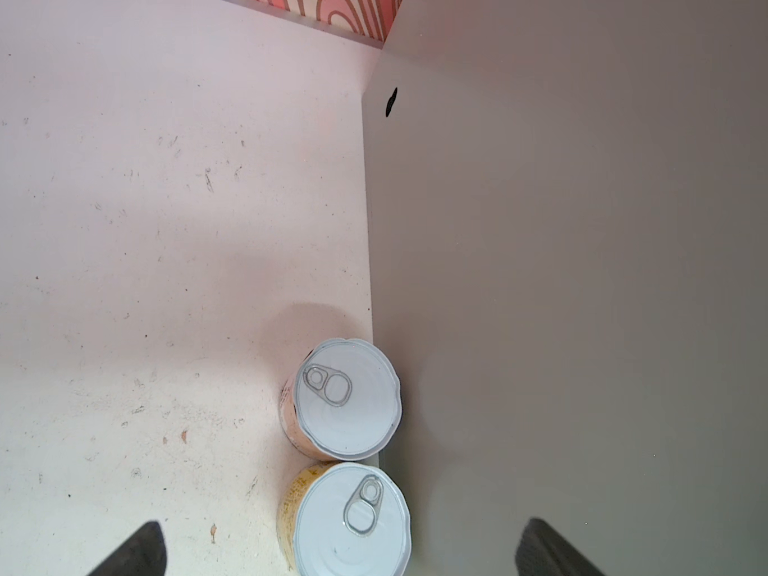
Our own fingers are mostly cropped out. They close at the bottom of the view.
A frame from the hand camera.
### fingertips to the yellow can at <349, 534>, forward component along the gripper's pointing direction only, in centimetres?
8.7 centimeters

### how far sideways is the yellow can at <349, 534> from the tool tip
(Unit: centimetres)
Right 0.7 centimeters

